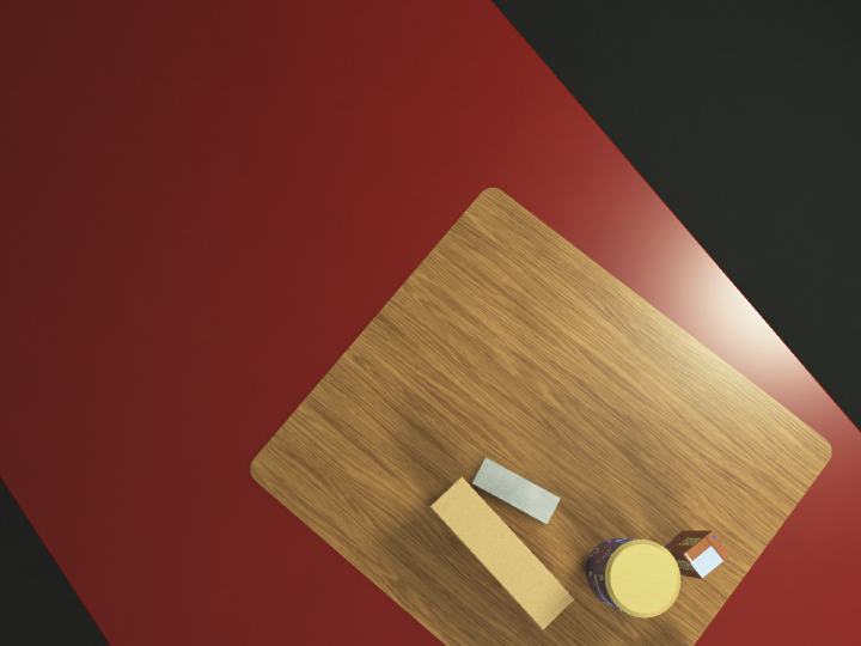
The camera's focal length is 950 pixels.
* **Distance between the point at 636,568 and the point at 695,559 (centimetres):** 5.8
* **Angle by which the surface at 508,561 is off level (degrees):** 0
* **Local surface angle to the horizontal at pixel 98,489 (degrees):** 0
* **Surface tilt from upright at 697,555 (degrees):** 90
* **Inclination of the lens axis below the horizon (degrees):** 78
